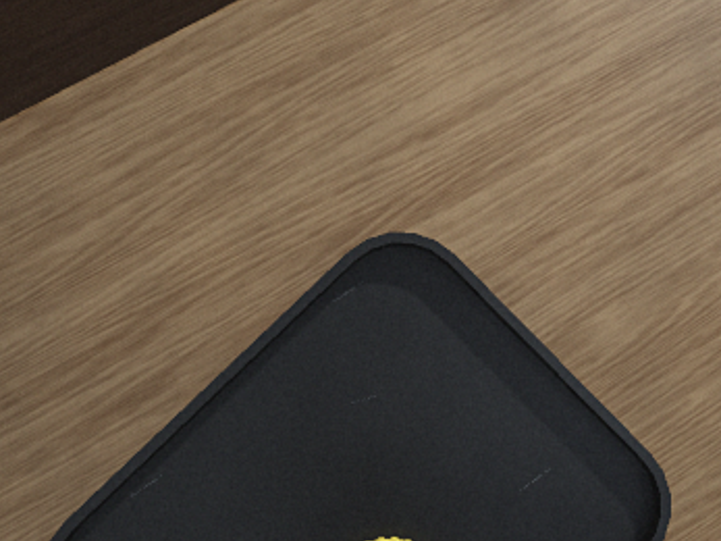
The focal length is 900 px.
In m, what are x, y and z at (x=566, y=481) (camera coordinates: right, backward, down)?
(0.090, -0.381, 0.093)

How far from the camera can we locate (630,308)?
0.393 meters

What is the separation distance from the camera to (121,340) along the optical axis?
39.6 centimetres

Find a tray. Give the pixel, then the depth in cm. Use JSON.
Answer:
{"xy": [335, 469], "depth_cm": 38.5}

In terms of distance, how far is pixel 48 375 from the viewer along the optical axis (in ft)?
1.297

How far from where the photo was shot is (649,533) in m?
0.374

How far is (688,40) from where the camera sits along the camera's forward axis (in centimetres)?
40.8

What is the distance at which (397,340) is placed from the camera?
39.1cm

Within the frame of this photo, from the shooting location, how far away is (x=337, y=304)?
1.290ft

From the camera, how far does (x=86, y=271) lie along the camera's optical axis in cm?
40.0
